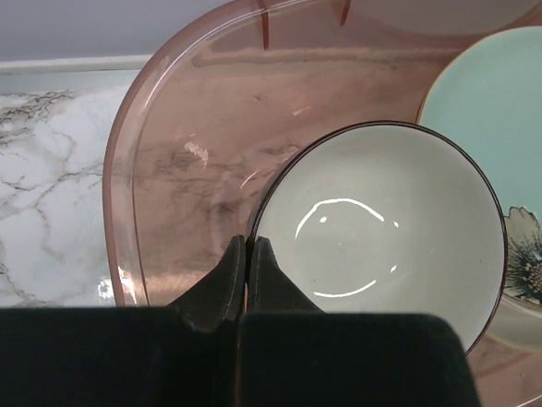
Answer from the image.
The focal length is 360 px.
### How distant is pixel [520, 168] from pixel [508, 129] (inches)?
1.1 inches

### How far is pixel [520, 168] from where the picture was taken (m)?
0.250 meters

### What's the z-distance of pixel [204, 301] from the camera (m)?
0.083 meters

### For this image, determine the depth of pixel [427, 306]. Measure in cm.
16.9 centimeters

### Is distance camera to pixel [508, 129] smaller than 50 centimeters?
yes

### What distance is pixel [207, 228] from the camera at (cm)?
30.7 centimeters

